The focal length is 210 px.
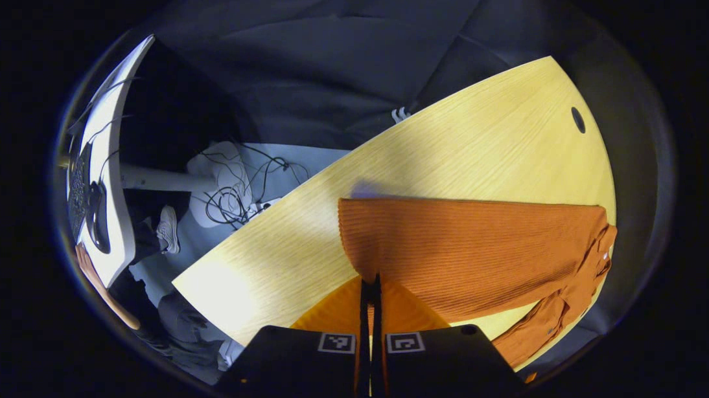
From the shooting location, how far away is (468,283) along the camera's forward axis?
0.153 m

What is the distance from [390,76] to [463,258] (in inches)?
25.40

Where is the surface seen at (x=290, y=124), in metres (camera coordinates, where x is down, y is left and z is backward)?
(-0.378, 0.297, -0.850)

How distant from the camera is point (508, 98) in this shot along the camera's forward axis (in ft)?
0.514

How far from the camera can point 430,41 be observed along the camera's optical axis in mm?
339

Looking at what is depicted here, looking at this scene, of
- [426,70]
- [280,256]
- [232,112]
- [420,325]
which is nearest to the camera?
[420,325]

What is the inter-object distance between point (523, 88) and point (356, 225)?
277 mm

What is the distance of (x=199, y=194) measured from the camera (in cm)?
81.5

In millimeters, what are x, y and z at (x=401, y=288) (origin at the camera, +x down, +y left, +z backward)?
(65, -29, -119)

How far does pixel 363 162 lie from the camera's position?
0.147m

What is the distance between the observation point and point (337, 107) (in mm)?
782

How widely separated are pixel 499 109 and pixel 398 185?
149 millimetres

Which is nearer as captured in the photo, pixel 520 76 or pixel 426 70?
pixel 520 76

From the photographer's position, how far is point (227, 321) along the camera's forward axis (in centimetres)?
14.2

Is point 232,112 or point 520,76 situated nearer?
point 520,76

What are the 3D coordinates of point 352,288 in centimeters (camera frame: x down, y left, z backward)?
(6.5, 0.2, -12.1)

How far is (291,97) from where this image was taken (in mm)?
724

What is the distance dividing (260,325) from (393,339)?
0.489 ft

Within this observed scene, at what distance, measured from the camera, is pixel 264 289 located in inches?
5.66

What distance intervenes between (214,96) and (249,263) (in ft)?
2.700

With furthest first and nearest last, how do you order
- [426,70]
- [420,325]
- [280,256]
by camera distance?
[426,70], [280,256], [420,325]

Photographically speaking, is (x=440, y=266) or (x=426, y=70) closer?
(x=440, y=266)

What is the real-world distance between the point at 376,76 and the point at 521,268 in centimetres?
67.8
